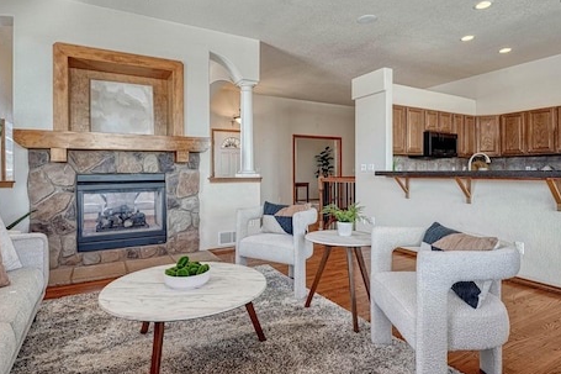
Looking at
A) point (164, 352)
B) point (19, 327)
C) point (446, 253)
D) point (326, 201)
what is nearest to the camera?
point (446, 253)

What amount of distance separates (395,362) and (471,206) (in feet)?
7.57

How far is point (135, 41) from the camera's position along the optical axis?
143 inches

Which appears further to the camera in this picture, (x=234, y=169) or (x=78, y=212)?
(x=234, y=169)

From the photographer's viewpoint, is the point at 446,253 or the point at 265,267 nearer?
the point at 446,253

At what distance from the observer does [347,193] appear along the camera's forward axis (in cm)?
631

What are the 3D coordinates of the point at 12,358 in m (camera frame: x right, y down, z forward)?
(-1.23, 0.78, 1.58)

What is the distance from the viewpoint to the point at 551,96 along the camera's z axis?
5121 millimetres

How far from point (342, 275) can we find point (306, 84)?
4338mm

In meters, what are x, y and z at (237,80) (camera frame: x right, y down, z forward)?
(-0.58, -1.44, 4.39)

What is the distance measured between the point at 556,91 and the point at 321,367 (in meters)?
5.62

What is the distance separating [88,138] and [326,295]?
9.32 ft

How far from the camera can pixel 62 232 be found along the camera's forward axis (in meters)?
3.49

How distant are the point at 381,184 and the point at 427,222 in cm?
83

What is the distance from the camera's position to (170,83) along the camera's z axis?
3.93 m

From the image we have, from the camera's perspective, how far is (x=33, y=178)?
332 centimetres

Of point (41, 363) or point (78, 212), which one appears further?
point (78, 212)

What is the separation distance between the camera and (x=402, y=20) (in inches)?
148

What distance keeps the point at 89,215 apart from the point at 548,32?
592 cm

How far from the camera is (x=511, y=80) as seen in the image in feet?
18.4

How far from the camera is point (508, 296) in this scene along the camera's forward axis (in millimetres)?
2962

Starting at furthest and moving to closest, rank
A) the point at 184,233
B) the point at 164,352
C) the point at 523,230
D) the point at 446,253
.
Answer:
1. the point at 184,233
2. the point at 523,230
3. the point at 164,352
4. the point at 446,253

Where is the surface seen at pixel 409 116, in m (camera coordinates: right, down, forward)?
(2.05, -1.14, 5.30)
